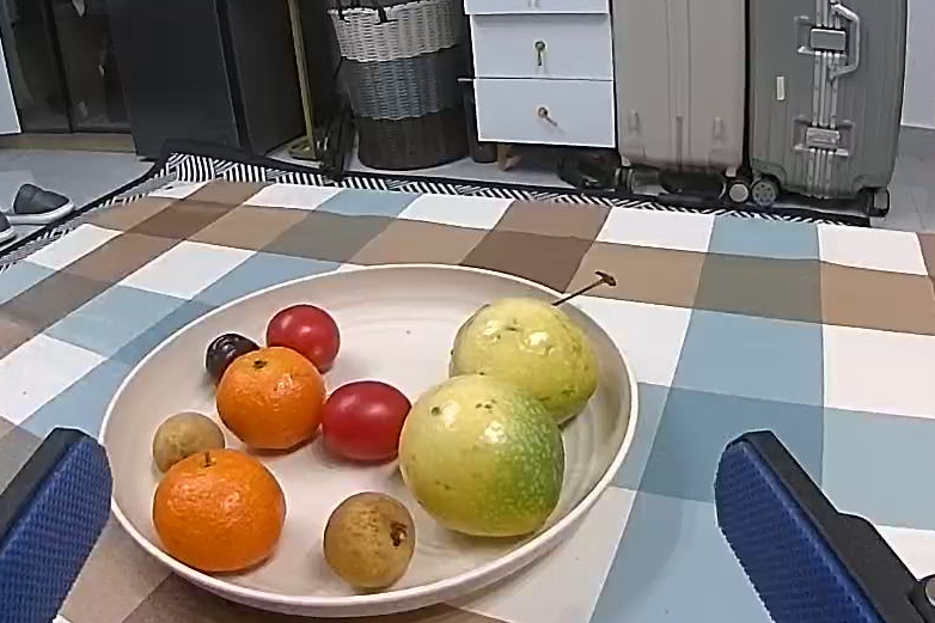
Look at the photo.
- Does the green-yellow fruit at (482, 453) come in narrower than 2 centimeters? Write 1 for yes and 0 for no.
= 0
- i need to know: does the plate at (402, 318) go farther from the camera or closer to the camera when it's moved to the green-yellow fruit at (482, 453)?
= closer
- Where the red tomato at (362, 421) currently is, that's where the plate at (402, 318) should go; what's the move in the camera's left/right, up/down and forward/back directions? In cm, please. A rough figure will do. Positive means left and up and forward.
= 1, -2, -10
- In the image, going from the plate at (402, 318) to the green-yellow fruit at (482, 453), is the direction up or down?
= down
